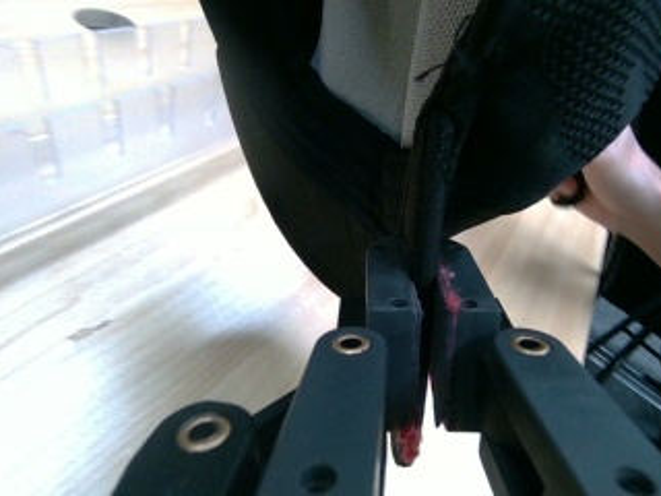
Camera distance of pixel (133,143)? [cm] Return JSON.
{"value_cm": 28.7}
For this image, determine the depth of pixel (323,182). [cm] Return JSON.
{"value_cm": 12.8}
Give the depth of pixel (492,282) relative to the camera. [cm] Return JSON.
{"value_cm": 35.2}
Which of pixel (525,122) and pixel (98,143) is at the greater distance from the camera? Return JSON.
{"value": "pixel (98,143)"}
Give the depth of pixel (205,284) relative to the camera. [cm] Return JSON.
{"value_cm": 27.3}
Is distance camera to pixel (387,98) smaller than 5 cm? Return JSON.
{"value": false}
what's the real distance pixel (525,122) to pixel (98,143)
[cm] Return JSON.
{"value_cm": 25.3}
